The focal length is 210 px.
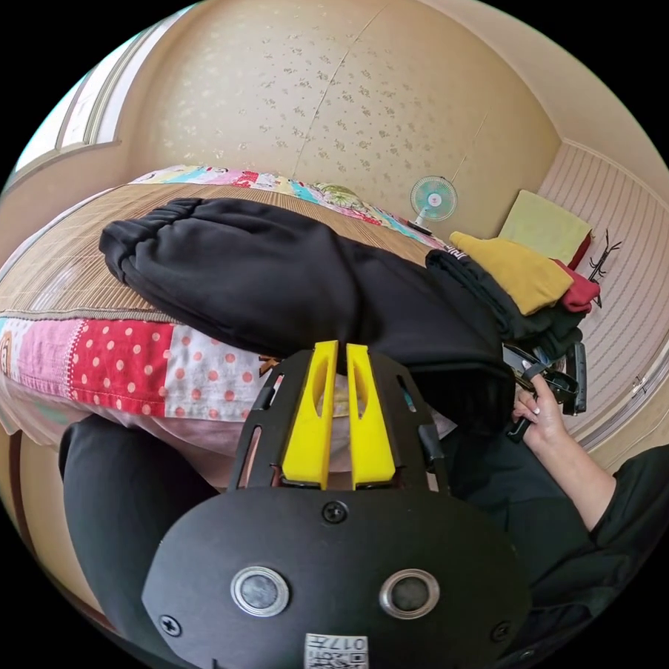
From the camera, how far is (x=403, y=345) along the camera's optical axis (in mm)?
168

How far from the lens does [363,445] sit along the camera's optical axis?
0.067 m

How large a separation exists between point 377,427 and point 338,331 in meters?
0.095

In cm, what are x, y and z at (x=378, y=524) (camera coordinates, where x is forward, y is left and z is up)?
(3.9, -1.0, -4.8)

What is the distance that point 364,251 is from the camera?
0.818 feet

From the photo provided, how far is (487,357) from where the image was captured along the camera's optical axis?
156 millimetres

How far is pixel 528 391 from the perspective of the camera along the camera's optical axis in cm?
21.5

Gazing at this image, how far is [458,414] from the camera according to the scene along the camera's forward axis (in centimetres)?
22.0

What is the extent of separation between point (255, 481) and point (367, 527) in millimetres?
37

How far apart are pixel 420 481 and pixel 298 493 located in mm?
38

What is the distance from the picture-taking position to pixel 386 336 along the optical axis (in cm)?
17.6

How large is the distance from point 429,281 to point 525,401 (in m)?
0.222

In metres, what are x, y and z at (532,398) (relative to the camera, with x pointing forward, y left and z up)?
(0.200, -0.274, -0.085)

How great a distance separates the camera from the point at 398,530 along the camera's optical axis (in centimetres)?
3.7

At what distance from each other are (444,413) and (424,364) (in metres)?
0.109

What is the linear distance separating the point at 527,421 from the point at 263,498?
0.330 meters

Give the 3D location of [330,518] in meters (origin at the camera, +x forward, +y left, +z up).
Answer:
(0.043, 0.002, -0.049)

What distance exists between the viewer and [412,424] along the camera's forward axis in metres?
0.073
